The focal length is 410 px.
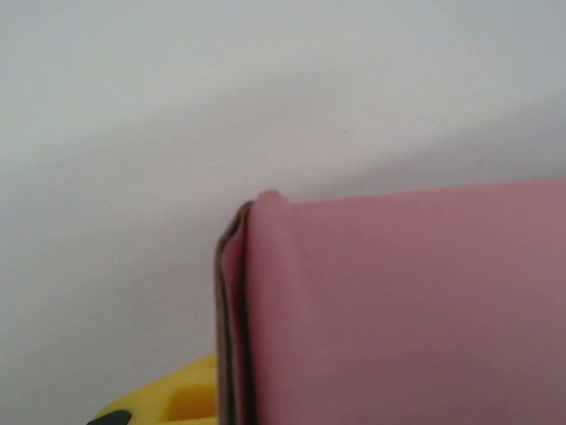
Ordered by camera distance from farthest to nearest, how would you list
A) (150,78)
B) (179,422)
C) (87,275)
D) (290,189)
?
(150,78) > (290,189) > (87,275) > (179,422)

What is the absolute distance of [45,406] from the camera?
5.01 inches

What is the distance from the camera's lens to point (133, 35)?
21.1 cm

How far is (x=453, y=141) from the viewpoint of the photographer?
182 mm

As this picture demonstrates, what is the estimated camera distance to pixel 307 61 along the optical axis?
0.670 feet

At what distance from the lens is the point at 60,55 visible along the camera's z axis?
0.20 metres

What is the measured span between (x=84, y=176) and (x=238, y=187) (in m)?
0.07

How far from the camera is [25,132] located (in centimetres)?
18.0

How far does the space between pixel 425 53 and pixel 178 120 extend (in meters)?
0.13

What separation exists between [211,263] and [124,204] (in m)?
0.04

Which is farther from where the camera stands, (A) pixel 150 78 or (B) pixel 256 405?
(A) pixel 150 78

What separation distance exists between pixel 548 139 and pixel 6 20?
11.02 inches

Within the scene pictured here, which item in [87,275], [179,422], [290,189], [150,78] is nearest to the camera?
[179,422]

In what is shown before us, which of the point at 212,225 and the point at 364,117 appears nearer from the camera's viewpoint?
the point at 212,225

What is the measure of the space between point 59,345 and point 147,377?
3.4cm

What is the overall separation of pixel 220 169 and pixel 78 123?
0.233 ft

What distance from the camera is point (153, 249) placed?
0.507 feet

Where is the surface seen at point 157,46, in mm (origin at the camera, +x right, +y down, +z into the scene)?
(-65, -85, 207)

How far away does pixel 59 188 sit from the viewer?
0.17 m

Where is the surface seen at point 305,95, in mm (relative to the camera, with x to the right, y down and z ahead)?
(11, -55, 193)

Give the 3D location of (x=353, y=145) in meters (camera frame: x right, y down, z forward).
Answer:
(0.031, -0.029, 0.180)

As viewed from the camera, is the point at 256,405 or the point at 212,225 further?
the point at 212,225

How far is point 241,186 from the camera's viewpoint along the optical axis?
0.553ft
